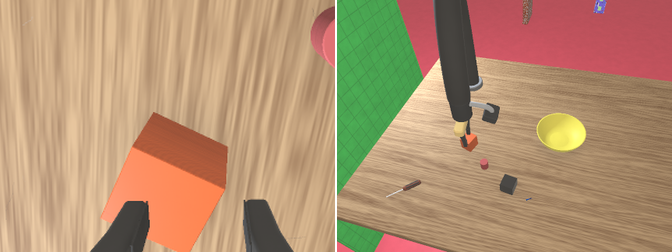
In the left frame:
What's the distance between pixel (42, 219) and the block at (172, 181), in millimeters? roughly 111 mm
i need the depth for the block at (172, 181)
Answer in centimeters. Estimated at 16.7 cm.
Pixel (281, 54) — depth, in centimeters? Roughly 18.5 cm from the viewpoint.
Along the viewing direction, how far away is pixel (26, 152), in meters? Pixel (26, 152) sits about 0.228 m away.
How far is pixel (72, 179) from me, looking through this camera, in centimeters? Somewhere near 22.9 cm.
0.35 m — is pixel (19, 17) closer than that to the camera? Yes.
